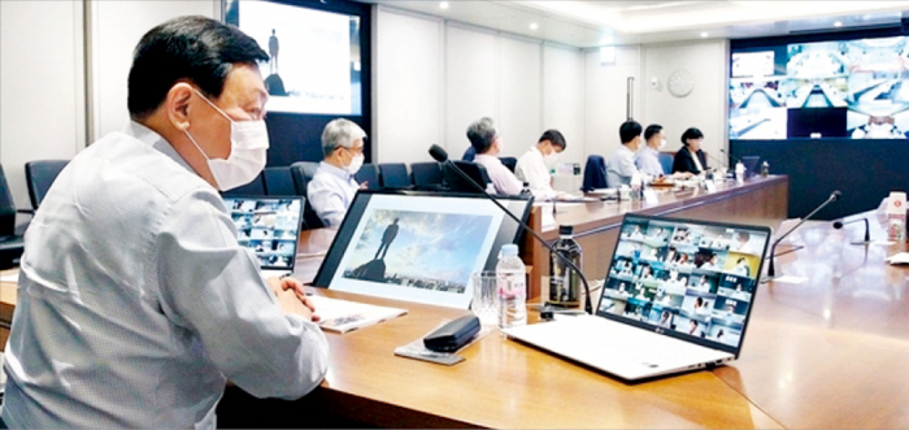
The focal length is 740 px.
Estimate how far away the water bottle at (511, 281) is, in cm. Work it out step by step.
Opposite edges: (508, 244), (513, 327)
Real size parallel to the image plane ≈ 16.8 cm
Size in pixels = sqrt((513 - 508)^2 + (327 - 244)^2) = 83 px
Depth = focal length * real size / size in pixels = 740 * 16.8 / 83 = 149.8 cm
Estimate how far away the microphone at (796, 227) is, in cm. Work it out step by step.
Opposite edges: (837, 190), (764, 280)
Real size parallel to the image plane ≈ 35.2 cm
Size in pixels = sqrt((837 - 764)^2 + (280 - 190)^2) = 116 px
Depth = focal length * real size / size in pixels = 740 * 35.2 / 116 = 224.6 cm
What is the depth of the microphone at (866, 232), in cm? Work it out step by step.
Opposite edges: (832, 227), (869, 227)
Real size parallel to the image plane ≈ 16.4 cm
Size in pixels = 869 - 832 = 37 px
Depth = focal length * real size / size in pixels = 740 * 16.4 / 37 = 328.0 cm
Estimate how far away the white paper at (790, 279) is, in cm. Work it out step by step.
Opposite edges: (774, 278), (806, 281)
Real size parallel to the image plane ≈ 9.6 cm
Size in pixels = sqrt((806 - 774)^2 + (281 - 278)^2) = 32 px
Depth = focal length * real size / size in pixels = 740 * 9.6 / 32 = 222.0 cm
